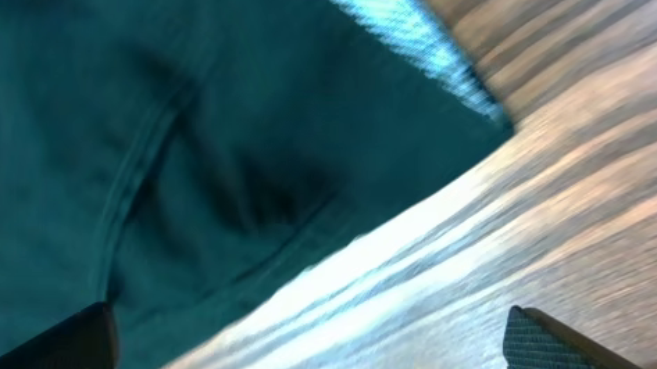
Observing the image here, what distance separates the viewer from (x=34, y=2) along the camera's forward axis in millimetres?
111

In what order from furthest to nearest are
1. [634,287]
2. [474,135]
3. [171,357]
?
1. [171,357]
2. [634,287]
3. [474,135]

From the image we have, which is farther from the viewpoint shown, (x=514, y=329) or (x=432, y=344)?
(x=432, y=344)

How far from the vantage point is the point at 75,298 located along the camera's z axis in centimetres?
17.5

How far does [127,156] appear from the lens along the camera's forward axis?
0.435ft

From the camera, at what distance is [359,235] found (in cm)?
14.3

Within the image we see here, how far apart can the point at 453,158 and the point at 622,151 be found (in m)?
0.042

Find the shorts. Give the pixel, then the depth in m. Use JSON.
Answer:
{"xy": [49, 95], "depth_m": 0.126}

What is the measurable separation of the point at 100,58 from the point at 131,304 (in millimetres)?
97

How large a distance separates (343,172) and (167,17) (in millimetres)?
61

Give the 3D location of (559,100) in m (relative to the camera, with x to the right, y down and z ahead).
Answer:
(0.056, -0.020, 0.109)

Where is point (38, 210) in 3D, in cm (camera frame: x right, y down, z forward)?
(-9.8, 0.9, 15.1)

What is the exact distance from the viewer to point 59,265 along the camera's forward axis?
0.541ft

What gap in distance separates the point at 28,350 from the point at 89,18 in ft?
0.265

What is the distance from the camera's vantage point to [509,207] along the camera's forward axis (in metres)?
0.129

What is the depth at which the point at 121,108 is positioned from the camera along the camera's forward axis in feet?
0.409

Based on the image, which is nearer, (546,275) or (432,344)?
(546,275)

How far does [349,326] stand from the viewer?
17.1 centimetres
